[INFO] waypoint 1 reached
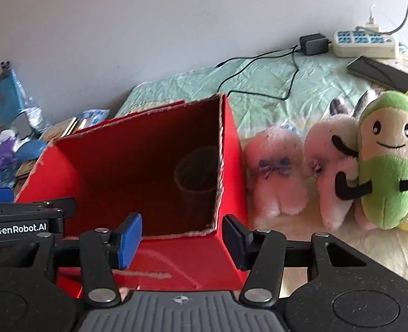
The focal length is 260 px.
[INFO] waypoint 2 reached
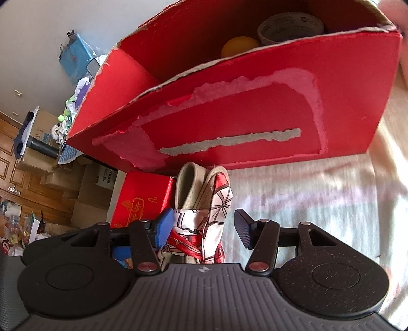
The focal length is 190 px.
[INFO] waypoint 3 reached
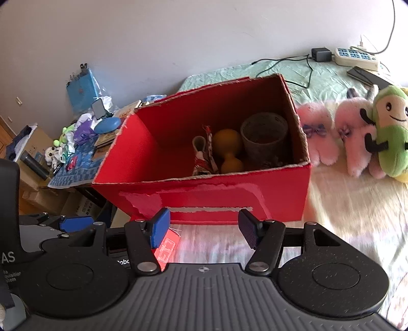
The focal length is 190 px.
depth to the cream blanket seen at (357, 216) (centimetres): 20.5
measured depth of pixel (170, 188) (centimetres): 21.2
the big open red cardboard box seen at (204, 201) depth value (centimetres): 22.6
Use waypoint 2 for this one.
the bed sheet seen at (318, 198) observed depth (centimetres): 14.6
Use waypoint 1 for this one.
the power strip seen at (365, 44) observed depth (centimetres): 47.6
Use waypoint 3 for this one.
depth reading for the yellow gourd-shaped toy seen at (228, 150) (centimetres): 32.7
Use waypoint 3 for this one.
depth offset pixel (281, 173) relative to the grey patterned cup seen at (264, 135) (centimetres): -19.1
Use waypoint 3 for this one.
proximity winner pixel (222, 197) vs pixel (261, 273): pixel (261, 273)
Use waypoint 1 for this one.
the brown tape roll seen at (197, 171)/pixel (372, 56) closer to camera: brown tape roll seen at (197, 171)
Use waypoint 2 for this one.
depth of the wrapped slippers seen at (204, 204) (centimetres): 14.2
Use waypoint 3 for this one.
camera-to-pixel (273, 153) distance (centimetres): 28.6
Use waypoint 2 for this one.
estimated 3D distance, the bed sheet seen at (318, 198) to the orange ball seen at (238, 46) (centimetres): 19.1
